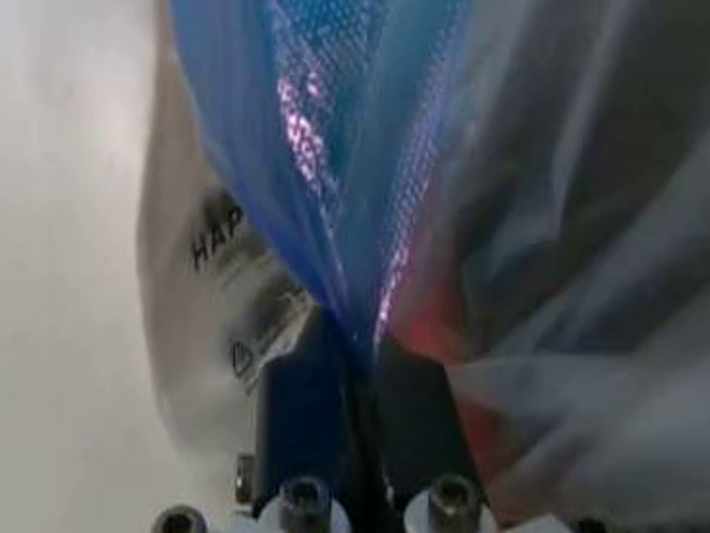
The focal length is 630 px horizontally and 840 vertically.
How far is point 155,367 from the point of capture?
14.40 inches

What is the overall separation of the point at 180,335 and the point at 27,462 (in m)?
0.112

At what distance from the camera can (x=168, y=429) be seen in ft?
1.223

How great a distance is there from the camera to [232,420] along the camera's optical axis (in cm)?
39.6

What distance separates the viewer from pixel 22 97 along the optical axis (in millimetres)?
320

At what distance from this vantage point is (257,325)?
1.370 feet

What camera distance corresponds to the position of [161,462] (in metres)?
0.413

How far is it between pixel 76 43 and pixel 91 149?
0.043 m

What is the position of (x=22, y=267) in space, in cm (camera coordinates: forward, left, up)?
(33.7, 18.7, 0.0)

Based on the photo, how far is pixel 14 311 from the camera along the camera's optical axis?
340 mm

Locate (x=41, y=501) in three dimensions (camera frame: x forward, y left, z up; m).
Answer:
(0.372, 0.198, -0.111)

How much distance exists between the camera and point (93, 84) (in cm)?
33.8

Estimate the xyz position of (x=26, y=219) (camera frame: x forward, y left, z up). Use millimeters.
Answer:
(333, 182, 20)

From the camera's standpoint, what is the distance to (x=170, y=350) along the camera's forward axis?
1.213 ft

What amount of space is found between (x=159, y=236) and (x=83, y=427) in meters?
0.110
